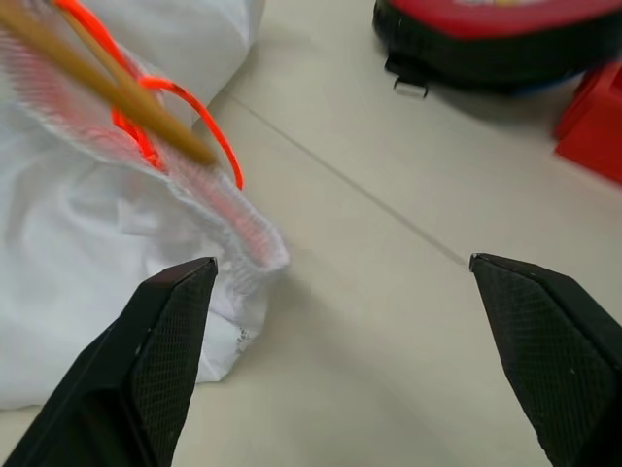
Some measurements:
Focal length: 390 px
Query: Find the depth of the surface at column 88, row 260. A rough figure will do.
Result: 245 mm
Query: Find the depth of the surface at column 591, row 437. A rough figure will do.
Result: 60 mm
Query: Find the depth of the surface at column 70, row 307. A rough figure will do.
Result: 227 mm
